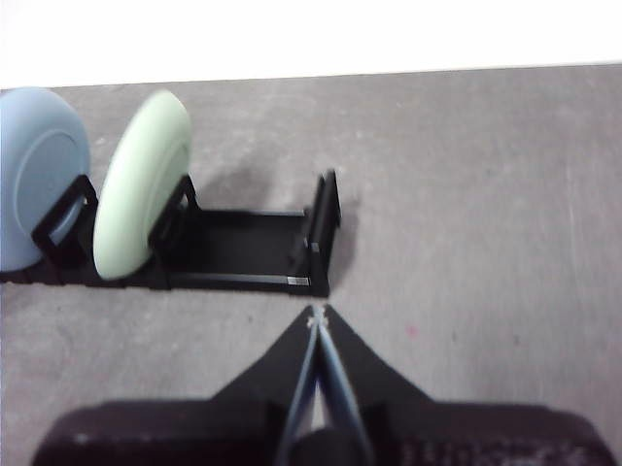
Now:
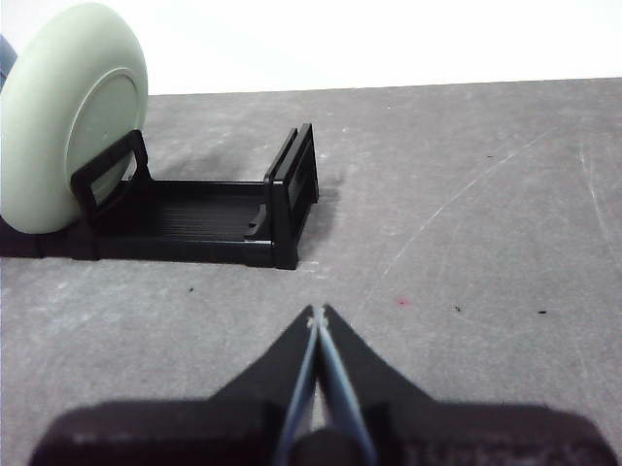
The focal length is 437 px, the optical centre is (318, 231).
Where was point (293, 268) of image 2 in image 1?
[326, 297]
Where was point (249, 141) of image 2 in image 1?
[273, 149]
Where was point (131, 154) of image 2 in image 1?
[183, 195]
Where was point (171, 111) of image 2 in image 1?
[195, 108]
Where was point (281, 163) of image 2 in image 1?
[316, 220]
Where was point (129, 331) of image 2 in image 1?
[211, 358]
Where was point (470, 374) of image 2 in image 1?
[461, 394]
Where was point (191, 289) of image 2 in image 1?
[250, 320]
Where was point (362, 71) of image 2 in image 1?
[373, 58]
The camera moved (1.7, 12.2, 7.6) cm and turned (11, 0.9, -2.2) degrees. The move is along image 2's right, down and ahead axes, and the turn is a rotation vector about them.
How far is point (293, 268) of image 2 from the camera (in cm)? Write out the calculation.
In image 1: (326, 297)
Lens distortion: small
With the camera's turn undone = (326, 297) rotated by (-11, -0.9, 2.2) degrees = (315, 387)
Shift in y = 387 - 268 = 119 px
Pixels from centre = 387 - 231 = 156 px
Depth = (focal length × move down - pixels from centre × move ahead) / shift = (437 × 12.2 - 156 × 7.6) / 119 = (5331.4 - 1185.6) / 119 = 4145.8 / 119 = 34.8 cm
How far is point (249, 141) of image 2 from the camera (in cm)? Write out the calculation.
In image 1: (273, 149)
Lens distortion: small
With the camera's turn undone = (273, 149) rotated by (-11, -0.9, 2.2) degrees = (268, 232)
Shift in y = 232 - 141 = 91 px
Pixels from centre = 232 - 231 = 1 px
Depth = (focal length × move down - pixels from centre × move ahead) / shift = (437 × 12.2 - 1 × 7.6) / 91 = (5331.4 - 7.6) / 91 = 5323.8 / 91 = 58.5 cm
